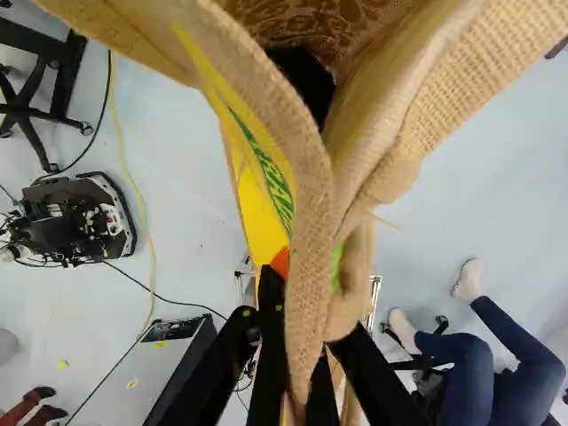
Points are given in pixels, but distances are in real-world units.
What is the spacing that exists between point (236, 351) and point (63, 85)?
1.78m

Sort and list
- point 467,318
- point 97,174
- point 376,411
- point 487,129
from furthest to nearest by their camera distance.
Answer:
point 467,318 > point 97,174 > point 487,129 > point 376,411

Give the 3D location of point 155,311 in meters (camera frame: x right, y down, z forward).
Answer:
(-1.049, 0.692, 1.612)

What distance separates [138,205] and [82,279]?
820 millimetres

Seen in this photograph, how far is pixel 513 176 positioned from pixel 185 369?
2.16 metres

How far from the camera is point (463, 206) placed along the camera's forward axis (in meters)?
1.23

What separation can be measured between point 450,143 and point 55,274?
277.9 cm

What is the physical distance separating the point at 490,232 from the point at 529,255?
1.064ft

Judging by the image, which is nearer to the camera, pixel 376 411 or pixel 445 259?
pixel 376 411

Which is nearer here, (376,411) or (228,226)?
(376,411)

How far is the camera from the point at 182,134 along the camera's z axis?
1201 mm

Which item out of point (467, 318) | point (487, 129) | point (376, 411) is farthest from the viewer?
point (467, 318)

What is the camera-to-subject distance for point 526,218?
122.0 centimetres

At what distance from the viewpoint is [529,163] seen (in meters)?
1.12

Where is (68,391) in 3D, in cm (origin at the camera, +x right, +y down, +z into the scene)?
(-227.0, 172.6, 201.7)

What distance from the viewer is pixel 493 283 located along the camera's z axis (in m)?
1.38

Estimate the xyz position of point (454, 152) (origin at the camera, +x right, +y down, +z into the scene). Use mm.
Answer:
(874, -375, 1133)

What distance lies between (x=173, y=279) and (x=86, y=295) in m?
0.76

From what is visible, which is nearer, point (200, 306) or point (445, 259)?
point (445, 259)

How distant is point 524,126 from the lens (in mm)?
1061

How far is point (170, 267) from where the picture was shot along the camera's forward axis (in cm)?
148.5

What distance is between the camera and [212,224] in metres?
1.37

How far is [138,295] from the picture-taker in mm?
1574
